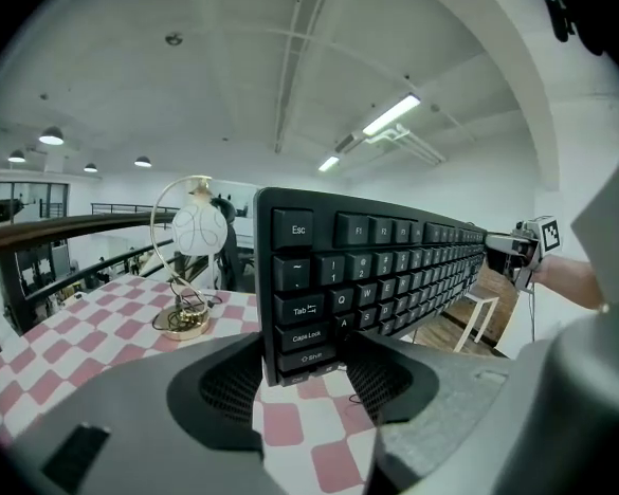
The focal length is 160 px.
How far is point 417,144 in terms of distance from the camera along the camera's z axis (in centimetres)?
229.4

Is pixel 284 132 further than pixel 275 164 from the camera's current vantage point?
No

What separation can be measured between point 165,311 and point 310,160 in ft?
20.89

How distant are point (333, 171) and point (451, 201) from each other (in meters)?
4.56

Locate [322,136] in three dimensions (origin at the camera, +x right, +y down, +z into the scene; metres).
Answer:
(0.344, -3.027, 3.894)

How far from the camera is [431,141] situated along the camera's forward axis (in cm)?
238.7

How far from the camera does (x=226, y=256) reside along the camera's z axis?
1.07m

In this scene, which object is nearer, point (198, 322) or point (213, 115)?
point (198, 322)

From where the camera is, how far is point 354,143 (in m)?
2.92

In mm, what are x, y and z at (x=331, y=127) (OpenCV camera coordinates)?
(532, -2904, 3347)

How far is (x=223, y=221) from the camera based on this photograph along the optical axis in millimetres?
374

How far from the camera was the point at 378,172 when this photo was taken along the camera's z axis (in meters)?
4.43

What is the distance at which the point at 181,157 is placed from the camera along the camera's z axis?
4363 mm

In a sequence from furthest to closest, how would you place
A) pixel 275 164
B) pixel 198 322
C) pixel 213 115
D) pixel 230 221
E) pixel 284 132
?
pixel 275 164, pixel 284 132, pixel 213 115, pixel 230 221, pixel 198 322

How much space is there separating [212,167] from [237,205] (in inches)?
77.38

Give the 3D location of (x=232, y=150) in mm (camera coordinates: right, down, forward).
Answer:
(-2781, -3511, 4988)

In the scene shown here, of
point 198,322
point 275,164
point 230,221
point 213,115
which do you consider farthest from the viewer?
point 275,164

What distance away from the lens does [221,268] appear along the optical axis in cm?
115.1

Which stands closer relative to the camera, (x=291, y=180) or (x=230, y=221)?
(x=230, y=221)

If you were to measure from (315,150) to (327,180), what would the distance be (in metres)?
1.42

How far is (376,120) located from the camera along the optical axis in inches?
81.01

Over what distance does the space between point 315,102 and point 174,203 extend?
6.31 meters

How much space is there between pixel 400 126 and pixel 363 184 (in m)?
3.21
